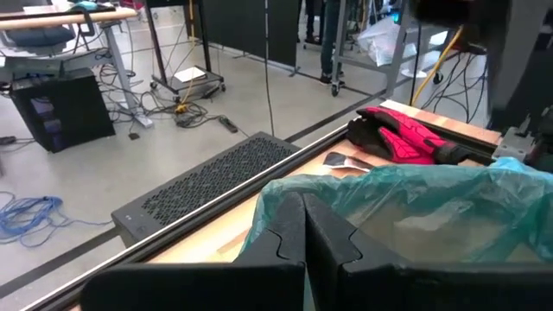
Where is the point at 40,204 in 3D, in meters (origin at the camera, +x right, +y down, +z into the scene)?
(-1.343, 0.260, 1.559)

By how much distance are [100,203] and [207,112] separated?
1.226 metres

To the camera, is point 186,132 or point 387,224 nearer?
point 387,224

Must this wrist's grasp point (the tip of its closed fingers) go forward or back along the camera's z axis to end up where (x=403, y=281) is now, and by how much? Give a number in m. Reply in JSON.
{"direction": "back", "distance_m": 0.072}

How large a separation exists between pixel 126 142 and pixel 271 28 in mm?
2147

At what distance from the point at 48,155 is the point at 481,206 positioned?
251.4 centimetres

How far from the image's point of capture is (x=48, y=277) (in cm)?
119.1

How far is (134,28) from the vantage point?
3.669 m

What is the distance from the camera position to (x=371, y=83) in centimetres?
308.4

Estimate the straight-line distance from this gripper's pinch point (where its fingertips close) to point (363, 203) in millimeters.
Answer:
78

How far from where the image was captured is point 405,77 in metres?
2.820

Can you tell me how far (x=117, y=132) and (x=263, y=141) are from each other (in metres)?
1.706

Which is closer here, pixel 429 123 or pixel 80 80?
pixel 429 123

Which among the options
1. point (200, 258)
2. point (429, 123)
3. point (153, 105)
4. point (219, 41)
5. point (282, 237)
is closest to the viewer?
point (282, 237)

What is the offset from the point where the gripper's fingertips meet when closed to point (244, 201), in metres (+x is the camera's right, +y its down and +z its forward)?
(-0.071, 0.059, 0.393)

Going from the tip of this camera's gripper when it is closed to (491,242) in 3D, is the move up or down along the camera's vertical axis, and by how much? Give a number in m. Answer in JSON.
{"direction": "down", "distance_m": 0.037}

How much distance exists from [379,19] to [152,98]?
2287 millimetres

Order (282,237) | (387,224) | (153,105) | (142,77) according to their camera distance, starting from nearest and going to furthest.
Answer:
(282,237)
(387,224)
(153,105)
(142,77)

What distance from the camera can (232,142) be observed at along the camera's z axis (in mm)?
2123

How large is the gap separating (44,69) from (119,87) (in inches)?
22.26

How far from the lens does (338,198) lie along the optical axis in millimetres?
171

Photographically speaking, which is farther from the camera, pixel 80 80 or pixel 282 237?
pixel 80 80

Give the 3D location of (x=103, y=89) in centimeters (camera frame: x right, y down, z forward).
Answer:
(-143.3, -56.2, 226.7)

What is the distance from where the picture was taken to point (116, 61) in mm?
2107

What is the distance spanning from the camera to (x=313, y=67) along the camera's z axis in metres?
3.508

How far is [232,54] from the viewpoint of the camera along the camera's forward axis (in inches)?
157.48

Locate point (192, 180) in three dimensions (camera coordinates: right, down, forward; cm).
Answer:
(-26.5, 7.0, 85.8)
